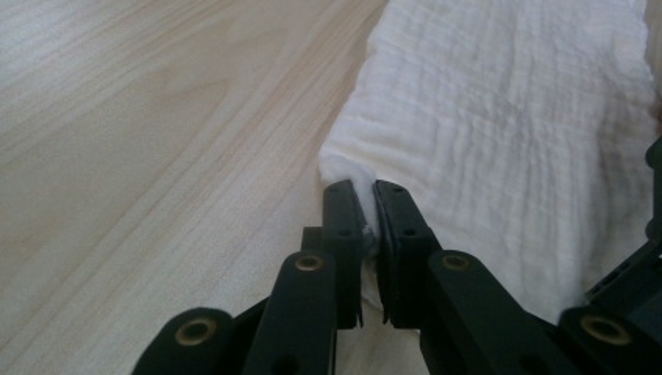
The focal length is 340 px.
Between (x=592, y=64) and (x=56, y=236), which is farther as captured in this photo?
(x=592, y=64)

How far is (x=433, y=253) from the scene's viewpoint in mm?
73

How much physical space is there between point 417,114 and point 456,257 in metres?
0.076

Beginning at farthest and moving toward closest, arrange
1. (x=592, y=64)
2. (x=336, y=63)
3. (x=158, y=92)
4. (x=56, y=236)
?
(x=592, y=64) > (x=336, y=63) > (x=158, y=92) > (x=56, y=236)

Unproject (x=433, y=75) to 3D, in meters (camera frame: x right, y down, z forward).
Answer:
(0.047, -0.052, 0.156)

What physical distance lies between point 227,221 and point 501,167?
0.104 metres

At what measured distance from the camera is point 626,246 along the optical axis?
11.6cm

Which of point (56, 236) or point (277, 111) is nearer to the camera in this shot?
point (56, 236)

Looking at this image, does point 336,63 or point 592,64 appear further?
point 592,64

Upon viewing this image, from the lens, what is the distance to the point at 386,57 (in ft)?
0.503

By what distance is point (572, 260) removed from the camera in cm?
10.8

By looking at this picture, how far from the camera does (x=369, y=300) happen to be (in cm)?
9.1

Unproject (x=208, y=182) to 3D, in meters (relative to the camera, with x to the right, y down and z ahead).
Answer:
(-0.042, -0.002, 0.117)

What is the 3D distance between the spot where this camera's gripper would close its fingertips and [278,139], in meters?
0.043

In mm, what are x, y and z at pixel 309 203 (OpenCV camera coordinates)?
(-8, 6, 121)

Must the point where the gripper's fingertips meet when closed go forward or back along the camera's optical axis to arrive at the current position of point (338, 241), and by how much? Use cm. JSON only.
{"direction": "back", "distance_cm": 3.8}

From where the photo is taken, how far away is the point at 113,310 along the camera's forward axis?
0.095 m

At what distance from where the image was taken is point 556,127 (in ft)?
0.519

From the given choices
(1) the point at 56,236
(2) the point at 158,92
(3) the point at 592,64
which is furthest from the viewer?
(3) the point at 592,64

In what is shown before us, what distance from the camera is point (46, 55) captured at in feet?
0.418

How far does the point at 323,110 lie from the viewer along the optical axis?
0.141m

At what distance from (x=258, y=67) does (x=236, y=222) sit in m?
0.070

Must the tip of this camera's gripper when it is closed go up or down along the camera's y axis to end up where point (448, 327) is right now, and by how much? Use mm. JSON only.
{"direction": "down", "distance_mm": 17}

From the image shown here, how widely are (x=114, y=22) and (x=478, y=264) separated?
6.46 inches

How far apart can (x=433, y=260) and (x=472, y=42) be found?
0.148 m

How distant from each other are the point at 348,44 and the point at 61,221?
0.438ft

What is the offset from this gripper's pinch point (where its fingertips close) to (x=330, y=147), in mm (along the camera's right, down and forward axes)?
(-10, -21, 3)
